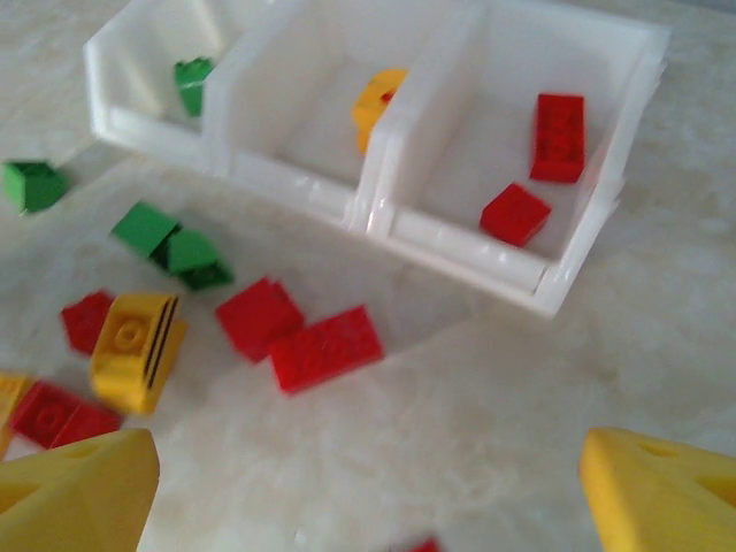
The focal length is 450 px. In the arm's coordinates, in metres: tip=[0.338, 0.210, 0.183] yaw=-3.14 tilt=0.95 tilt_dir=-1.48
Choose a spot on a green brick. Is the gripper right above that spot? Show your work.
Green brick: at (35, 186)
Where the gripper would land: (408, 495)
Error right in the picture: about -0.276 m
Error up in the picture: about 0.214 m
Picture right, in the arm's axes = (cos(yaw), sin(yaw)) = (cos(-3.14), sin(-3.14)) = (-1.000, -0.002)
Picture up, in the arm's axes = (-sin(yaw), cos(yaw)) = (0.002, -1.000)
Move = error right * picture right + error up * picture up = -0.276 * (-1.000, -0.002) + 0.214 * (0.002, -1.000) = (0.276, -0.213) m
Target = tip + move = (0.338, 0.210) + (0.276, -0.213) = (0.614, -0.003) m
Distance to move = sqrt(0.276^2 + (-0.213)^2) = 0.349 m
Lined up (within 0.02 m)? 0.349 >= 0.02, so no
